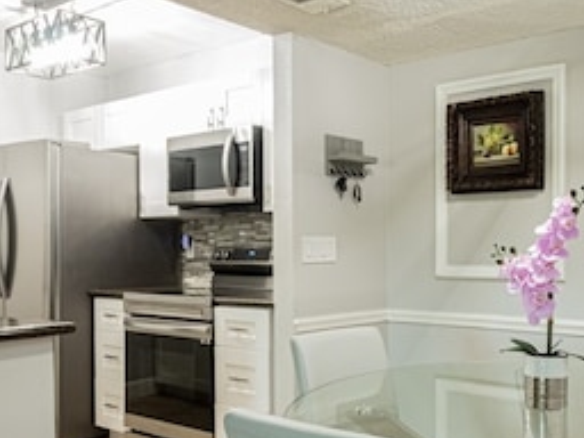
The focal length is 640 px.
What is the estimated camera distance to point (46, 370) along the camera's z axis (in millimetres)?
2401

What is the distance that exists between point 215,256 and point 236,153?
3.52 feet

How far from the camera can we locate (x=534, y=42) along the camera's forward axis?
3038mm

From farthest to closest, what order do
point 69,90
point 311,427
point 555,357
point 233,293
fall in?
point 69,90
point 233,293
point 555,357
point 311,427

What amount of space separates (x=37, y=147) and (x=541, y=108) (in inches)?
118

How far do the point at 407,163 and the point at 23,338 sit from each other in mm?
2065

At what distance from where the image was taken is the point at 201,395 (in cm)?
363

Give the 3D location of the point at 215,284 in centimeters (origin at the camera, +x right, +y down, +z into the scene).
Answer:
(-37, 36, 364)

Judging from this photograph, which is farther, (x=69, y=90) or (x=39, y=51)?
(x=69, y=90)

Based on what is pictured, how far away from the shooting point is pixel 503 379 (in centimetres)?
229

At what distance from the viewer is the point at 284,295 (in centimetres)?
328

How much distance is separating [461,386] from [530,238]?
1.08 m

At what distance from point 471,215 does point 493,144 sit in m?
0.38

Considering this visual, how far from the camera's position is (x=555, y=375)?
1.86 m

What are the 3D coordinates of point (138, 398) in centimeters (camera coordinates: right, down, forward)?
(-84, 105, 402)

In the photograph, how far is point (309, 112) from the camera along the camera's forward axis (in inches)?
132

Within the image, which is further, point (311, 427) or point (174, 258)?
point (174, 258)

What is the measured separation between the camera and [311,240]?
10.9ft

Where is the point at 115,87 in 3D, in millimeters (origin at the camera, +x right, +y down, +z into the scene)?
(-1245, -973, 5470)

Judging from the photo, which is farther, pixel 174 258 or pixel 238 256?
pixel 174 258

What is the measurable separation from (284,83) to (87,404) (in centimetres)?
246

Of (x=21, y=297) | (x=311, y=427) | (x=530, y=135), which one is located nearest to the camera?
(x=311, y=427)

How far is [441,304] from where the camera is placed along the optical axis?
337cm
